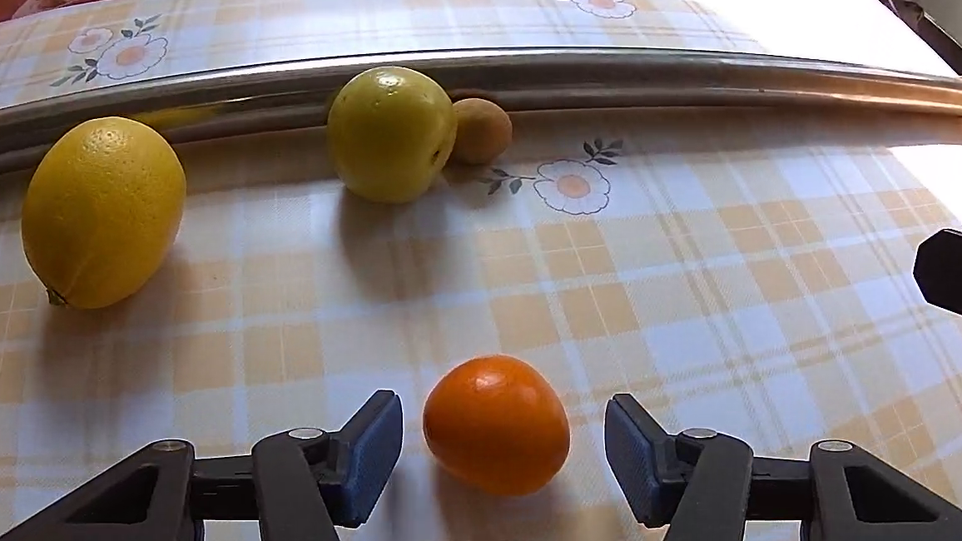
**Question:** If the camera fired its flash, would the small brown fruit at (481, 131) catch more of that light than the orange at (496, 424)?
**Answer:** No.

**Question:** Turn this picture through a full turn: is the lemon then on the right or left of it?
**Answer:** Left.

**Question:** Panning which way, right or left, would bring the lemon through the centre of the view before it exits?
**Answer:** Left.

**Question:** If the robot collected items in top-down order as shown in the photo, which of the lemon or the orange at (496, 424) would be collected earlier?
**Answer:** The lemon.

